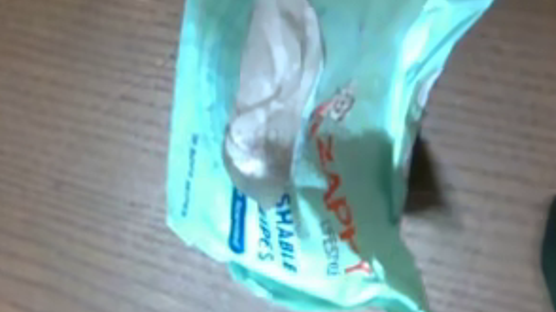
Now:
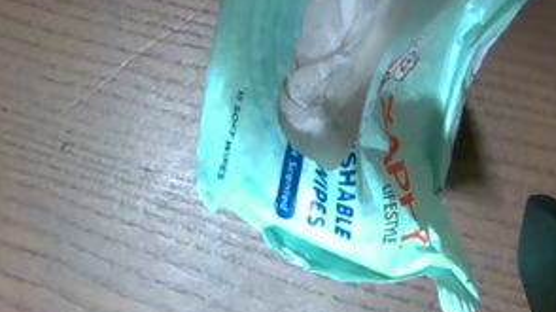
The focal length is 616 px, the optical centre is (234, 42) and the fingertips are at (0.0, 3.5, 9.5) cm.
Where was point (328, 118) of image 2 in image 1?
[270, 159]
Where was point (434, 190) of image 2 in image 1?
[389, 219]
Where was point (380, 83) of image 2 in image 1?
[311, 127]
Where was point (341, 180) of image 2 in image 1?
[278, 219]
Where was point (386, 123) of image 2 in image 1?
[324, 162]
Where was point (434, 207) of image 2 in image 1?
[386, 237]
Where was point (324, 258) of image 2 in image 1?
[283, 289]
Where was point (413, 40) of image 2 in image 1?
[341, 84]
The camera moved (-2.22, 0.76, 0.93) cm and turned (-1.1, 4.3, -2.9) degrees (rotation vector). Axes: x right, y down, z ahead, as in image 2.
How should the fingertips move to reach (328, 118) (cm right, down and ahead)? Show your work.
Match in image 1: (270, 159)
Lens distortion: small
With the camera's turn undone = (270, 159) rotated by (1.1, -4.3, 2.9) degrees = (218, 147)
Disparity in x = 218 - 328 = -110 px
Pixels from centre = 218 - 234 = -16 px
Depth = (focal length * move right - pixels from centre * move ahead) / disparity = (616 * (-2.22) - (-16) * 0.93) / (-110) = (-1367.52 - (-14.88)) / (-110) = -1352.64 / (-110) = 12.3 cm
Right of the camera = (x - centre x) * depth / focal length = (328 - 234) * 12.3 / 616 = 1.9 cm
Down from the camera = (y - centre y) * depth / focal length = (118 - 42) * 12.3 / 616 = 1.5 cm
From the fingertips = (right, down, depth) - fingertips = (1.9, 1.5, 12.3) - (0.0, 3.5, 9.5) = (1.9, -2.0, 2.8) cm
Between the fingers? no
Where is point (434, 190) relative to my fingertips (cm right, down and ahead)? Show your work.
Match in image 1: (389, 219)
Lens distortion: small
With the camera's turn undone = (389, 219) rotated by (1.1, -4.3, 2.9) degrees = (331, 210)
Disparity in x = 331 - 434 = -103 px
Pixels from centre = 331 - 234 = 97 px
Depth = (focal length * move right - pixels from centre * move ahead) / disparity = (616 * (-2.22) - 97 * 0.93) / (-103) = (-1367.52 - 90.21) / (-103) = -1457.73 / (-103) = 14.2 cm
Right of the camera = (x - centre x) * depth / focal length = (434 - 234) * 14.2 / 616 = 4.6 cm
Down from the camera = (y - centre y) * depth / focal length = (190 - 42) * 14.2 / 616 = 3.4 cm
From the fingertips = (right, down, depth) - fingertips = (4.6, 3.4, 14.2) - (0.0, 3.5, 9.5) = (4.6, -0.1, 4.7) cm
Between the fingers? no
